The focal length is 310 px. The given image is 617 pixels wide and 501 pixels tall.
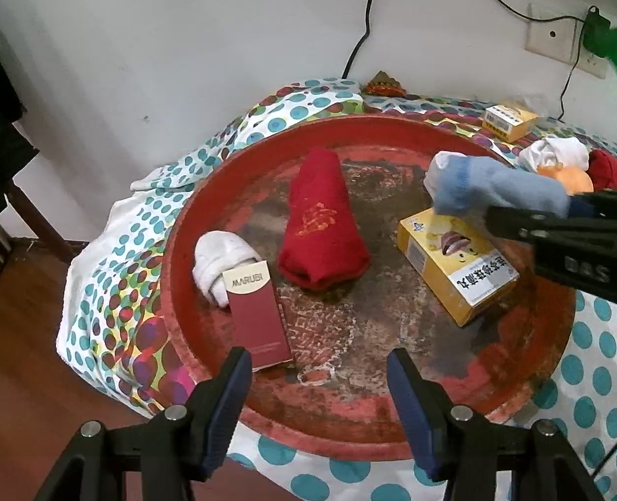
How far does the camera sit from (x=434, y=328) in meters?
0.191

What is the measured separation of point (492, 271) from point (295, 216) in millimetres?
145

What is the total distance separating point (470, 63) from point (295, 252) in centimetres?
42.0

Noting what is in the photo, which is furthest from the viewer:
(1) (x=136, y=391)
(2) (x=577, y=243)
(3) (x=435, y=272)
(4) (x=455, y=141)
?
(1) (x=136, y=391)

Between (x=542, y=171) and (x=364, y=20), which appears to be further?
(x=364, y=20)

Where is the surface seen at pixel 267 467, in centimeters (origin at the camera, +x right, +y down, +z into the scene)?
(-2.7, 13.2, 15.1)

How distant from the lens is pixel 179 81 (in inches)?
19.48

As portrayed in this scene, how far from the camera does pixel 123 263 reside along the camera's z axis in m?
0.430

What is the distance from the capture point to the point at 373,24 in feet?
1.168

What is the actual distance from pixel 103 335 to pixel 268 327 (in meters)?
0.346

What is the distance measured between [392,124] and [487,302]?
0.220 metres

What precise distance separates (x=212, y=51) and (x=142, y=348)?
1.610 ft

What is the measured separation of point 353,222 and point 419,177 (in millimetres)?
122

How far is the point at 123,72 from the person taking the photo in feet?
1.580

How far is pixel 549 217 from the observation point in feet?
0.391

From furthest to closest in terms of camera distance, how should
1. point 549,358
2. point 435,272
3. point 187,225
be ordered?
point 187,225
point 435,272
point 549,358

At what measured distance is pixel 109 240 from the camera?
523 millimetres

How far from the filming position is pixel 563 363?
152mm

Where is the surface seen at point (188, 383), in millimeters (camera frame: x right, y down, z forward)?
(-86, 93, 189)

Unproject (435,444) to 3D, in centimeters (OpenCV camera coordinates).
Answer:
(3.2, 4.9, 6.1)

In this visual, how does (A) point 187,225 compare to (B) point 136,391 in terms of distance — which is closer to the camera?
(A) point 187,225

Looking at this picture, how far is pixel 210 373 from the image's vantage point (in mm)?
156

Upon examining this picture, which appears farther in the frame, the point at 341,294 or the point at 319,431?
the point at 341,294
